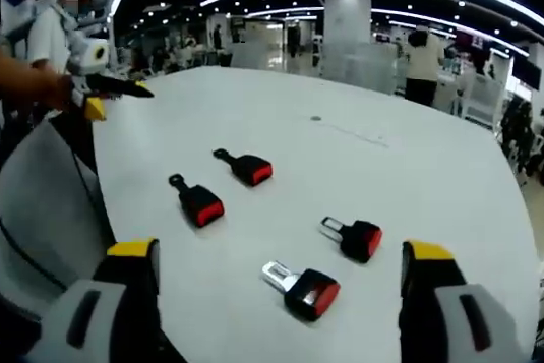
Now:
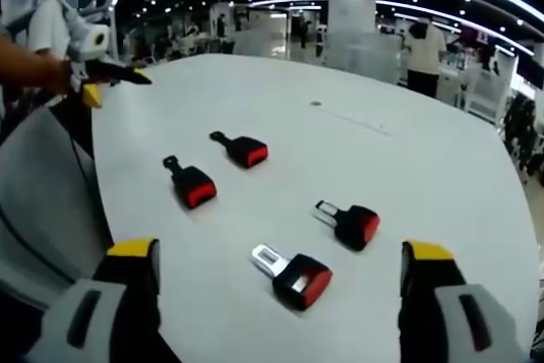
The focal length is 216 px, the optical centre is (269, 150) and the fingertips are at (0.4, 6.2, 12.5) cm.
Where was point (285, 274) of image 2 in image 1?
[295, 288]
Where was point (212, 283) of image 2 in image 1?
[223, 299]
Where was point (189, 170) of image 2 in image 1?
[196, 189]
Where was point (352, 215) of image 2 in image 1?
[356, 229]
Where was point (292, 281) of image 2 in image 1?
[303, 294]
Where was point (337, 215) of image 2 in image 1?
[341, 230]
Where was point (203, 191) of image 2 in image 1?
[211, 210]
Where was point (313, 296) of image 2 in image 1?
[323, 308]
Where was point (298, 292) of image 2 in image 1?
[309, 304]
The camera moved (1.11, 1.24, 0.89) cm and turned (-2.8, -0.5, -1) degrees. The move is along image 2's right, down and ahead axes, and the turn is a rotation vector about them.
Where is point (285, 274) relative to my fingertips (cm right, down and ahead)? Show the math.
Same point in image 1: (295, 288)
Lens distortion: too large to triangulate
Depth ≈ 18.6 cm
Right of the camera ≈ 1.5 cm
Down from the camera ≈ 12.1 cm
Offset = (right, down, depth) - fingertips = (1.5, 12.1, 18.6) - (0.4, 6.2, 12.5) = (1.1, 5.9, 6.1) cm
Between the fingers? no
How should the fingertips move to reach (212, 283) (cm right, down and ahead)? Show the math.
Same point in image 1: (223, 299)
Lens distortion: too large to triangulate
Depth ≈ 19.7 cm
Right of the camera ≈ -6.3 cm
Down from the camera ≈ 14.4 cm
Offset = (right, down, depth) - fingertips = (-6.3, 14.4, 19.7) - (0.4, 6.2, 12.5) = (-6.7, 8.2, 7.2) cm
Between the fingers? no
